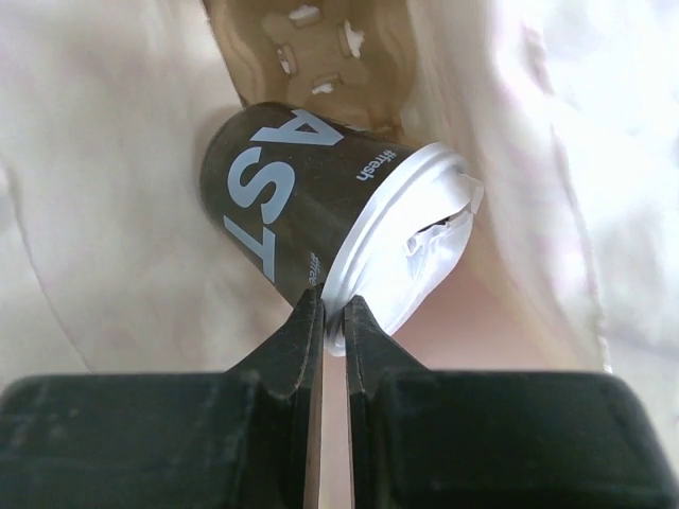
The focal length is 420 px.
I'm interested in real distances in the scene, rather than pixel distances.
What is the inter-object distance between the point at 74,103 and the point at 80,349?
5.52 inches

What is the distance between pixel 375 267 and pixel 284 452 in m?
0.089

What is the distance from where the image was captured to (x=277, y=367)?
8.1cm

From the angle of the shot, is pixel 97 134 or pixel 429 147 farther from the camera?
pixel 97 134

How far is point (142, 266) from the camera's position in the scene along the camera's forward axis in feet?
0.840

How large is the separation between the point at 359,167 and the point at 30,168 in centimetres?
18.4

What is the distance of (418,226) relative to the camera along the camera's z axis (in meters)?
0.147

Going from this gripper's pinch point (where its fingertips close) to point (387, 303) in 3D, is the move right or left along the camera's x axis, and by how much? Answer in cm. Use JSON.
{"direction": "right", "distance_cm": 2.1}

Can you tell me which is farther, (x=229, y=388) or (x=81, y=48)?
(x=81, y=48)

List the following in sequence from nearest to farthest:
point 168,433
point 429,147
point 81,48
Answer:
point 168,433 < point 429,147 < point 81,48

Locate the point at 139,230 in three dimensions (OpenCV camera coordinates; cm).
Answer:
(-12.3, -1.4, 25.1)

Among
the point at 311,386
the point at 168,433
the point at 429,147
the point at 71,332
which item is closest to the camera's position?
the point at 168,433

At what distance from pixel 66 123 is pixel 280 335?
0.200 m

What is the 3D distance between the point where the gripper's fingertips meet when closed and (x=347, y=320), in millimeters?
35

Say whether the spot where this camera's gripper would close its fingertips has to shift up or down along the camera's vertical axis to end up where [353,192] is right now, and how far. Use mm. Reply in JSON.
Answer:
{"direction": "up", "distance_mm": 38}

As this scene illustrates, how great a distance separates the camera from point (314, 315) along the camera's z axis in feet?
0.387

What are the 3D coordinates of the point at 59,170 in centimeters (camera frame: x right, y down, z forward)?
(-15.2, -4.5, 22.2)

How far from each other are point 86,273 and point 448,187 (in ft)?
0.689

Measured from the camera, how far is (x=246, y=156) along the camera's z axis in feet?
0.578

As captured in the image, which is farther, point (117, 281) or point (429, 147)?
point (117, 281)

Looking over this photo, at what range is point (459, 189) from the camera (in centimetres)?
15.2

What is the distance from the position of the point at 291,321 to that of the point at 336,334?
0.027 meters

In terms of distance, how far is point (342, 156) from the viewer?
15.1 centimetres

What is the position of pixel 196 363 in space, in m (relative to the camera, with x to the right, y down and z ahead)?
(-0.101, 0.076, 0.288)

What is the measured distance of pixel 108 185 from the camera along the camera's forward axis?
0.237m

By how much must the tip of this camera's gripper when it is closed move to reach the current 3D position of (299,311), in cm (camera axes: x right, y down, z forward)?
(-0.9, -0.1, -2.8)

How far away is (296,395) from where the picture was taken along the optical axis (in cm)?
6.5
